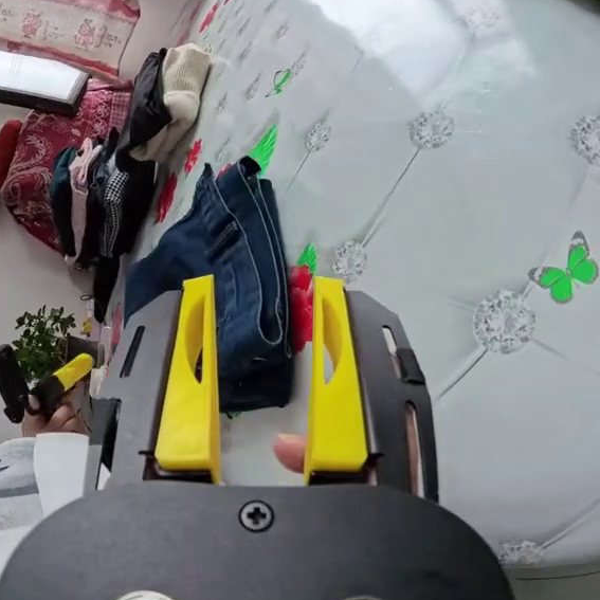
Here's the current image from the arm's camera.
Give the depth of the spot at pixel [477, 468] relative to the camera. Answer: 4.9 in or so.
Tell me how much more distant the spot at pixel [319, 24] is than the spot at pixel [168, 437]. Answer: Close to 7.9 in.
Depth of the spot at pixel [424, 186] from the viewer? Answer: Maybe 6.6 in.
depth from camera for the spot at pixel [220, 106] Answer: I'd estimate 17.1 in.
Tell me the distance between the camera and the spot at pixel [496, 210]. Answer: Maybe 5.4 in.
